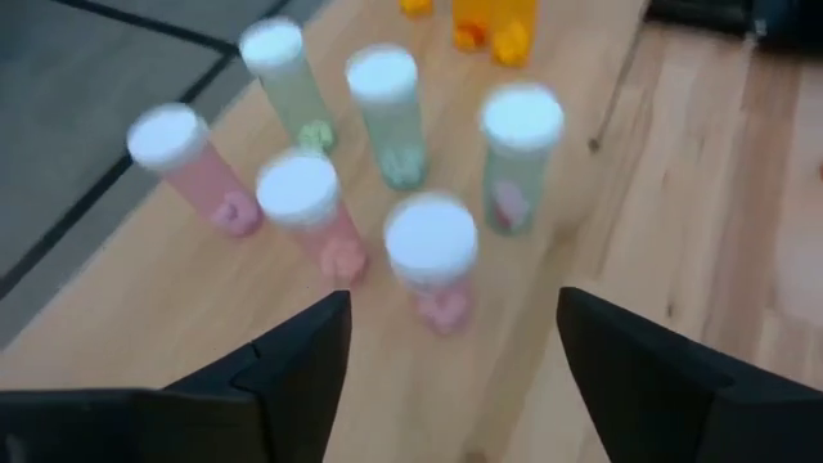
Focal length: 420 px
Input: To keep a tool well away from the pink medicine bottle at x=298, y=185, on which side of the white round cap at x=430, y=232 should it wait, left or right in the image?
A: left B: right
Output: B
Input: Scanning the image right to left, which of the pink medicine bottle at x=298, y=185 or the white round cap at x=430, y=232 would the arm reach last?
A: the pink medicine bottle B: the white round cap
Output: A
